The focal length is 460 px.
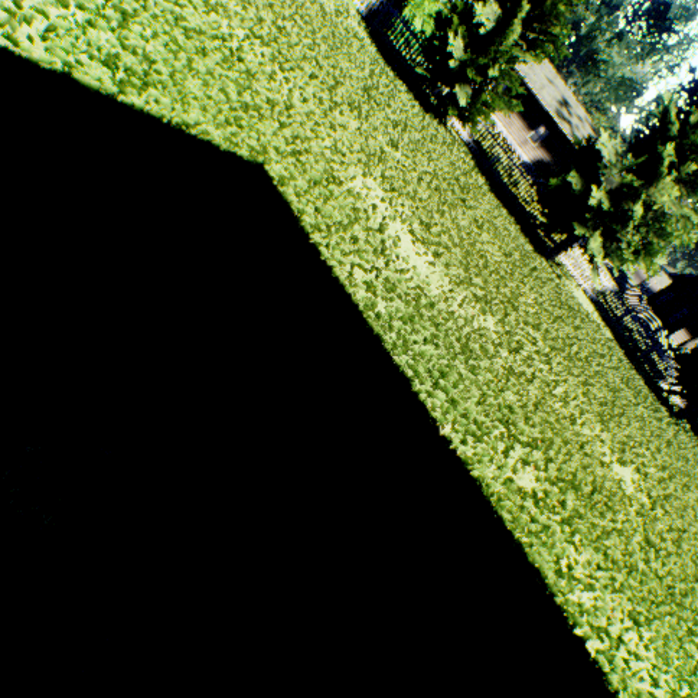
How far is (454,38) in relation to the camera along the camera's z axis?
1553cm

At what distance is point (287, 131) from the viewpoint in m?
6.77

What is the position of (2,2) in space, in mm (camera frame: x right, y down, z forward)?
(-2819, -2850, 4198)

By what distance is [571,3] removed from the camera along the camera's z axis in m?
14.7

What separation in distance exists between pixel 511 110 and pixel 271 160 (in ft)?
49.1

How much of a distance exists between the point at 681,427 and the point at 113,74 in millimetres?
23490

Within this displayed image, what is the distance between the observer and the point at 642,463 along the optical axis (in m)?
10.4

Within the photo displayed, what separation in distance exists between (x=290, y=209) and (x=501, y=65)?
1437cm

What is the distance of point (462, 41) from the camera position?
15654 mm

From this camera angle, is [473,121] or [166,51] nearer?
[166,51]

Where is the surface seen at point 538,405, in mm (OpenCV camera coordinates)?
(3278, 979, 7594)

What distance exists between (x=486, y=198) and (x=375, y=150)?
25.4ft

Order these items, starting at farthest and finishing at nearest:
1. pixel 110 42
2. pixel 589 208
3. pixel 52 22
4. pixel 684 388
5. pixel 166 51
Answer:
pixel 684 388 → pixel 589 208 → pixel 166 51 → pixel 110 42 → pixel 52 22

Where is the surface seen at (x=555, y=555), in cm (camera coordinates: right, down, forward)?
(246, 245, 516)

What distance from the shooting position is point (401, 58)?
63.8ft

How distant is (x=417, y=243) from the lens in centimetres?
822

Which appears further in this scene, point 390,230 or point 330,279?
point 390,230

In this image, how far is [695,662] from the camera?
614cm

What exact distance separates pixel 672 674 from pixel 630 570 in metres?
1.30

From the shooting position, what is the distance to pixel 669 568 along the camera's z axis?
7.68 metres

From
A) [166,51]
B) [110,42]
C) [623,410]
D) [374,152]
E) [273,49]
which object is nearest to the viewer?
[110,42]

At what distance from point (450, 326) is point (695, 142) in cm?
1375

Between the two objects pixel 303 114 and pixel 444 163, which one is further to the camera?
pixel 444 163
